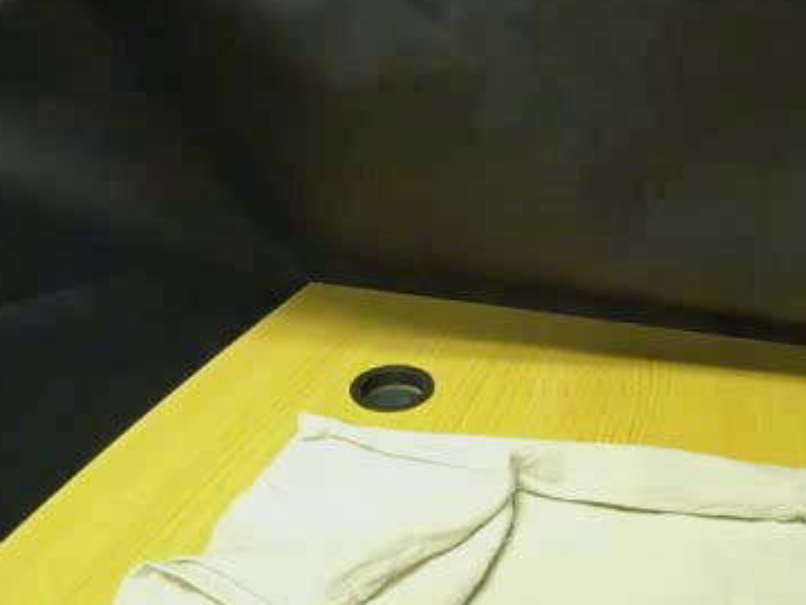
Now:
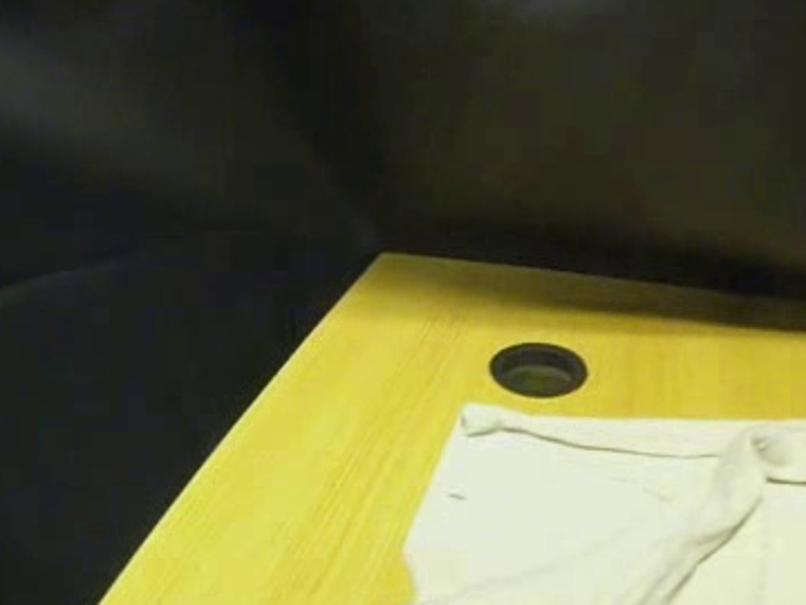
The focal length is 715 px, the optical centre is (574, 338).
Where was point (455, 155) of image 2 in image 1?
[333, 196]
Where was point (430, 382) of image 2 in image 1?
[296, 396]
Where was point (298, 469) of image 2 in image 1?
[168, 465]
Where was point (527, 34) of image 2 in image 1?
[373, 88]
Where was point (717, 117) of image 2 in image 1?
[552, 155]
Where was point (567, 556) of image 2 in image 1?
[346, 551]
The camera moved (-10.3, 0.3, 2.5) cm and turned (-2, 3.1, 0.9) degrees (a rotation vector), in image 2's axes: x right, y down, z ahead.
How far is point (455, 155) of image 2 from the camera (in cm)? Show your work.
Same point in image 1: (333, 196)
Lens distortion: too large to triangulate
Estimated depth ~ 36.5 cm
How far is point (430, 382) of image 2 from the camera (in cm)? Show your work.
Same point in image 1: (296, 396)
Lens distortion: too large to triangulate
Estimated depth ~ 33.6 cm
